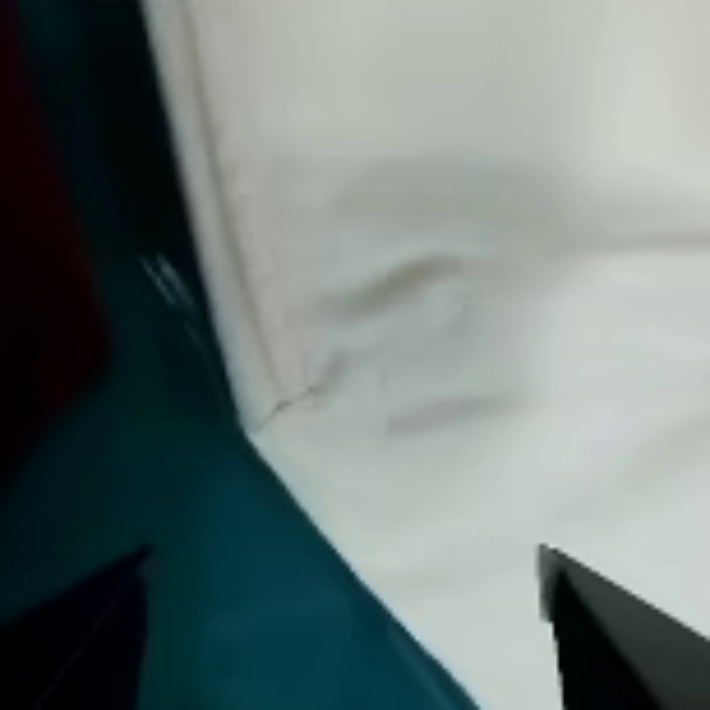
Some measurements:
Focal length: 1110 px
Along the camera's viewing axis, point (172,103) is 18.0 cm out.
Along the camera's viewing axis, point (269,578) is 23.7 cm out.
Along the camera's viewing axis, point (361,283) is 21.3 cm out.
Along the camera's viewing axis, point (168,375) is 20.4 cm out.
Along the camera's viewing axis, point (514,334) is 23.5 cm out.
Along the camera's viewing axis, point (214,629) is 23.7 cm out.
